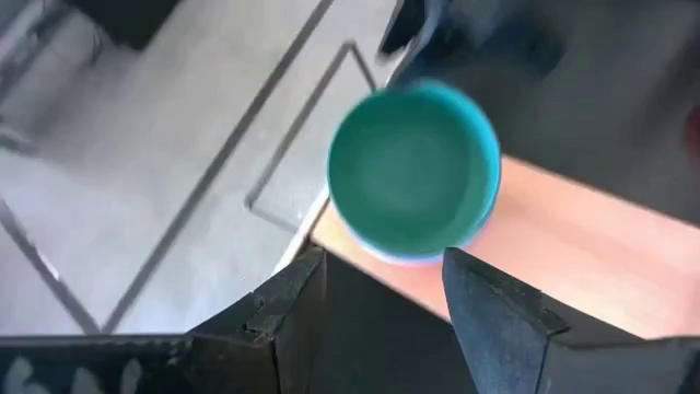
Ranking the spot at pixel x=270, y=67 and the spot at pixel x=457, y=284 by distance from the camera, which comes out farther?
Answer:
Of the pair the spot at pixel x=270, y=67 and the spot at pixel x=457, y=284, the one farther out is the spot at pixel x=270, y=67.
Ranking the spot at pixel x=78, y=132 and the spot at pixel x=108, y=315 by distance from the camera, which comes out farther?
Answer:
Of the pair the spot at pixel x=78, y=132 and the spot at pixel x=108, y=315, the one farther out is the spot at pixel x=78, y=132.
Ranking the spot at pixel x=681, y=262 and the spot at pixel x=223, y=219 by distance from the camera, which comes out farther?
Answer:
Of the pair the spot at pixel x=681, y=262 and the spot at pixel x=223, y=219, the one farther out is the spot at pixel x=223, y=219.
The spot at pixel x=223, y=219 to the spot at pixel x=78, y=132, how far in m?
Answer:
The straight-line distance between the spot at pixel x=223, y=219 and the spot at pixel x=78, y=132 is 1.50 m.
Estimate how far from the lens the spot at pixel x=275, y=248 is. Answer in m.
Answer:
Seen from the camera, the spot at pixel x=275, y=248 lies at a depth of 1.59 m.
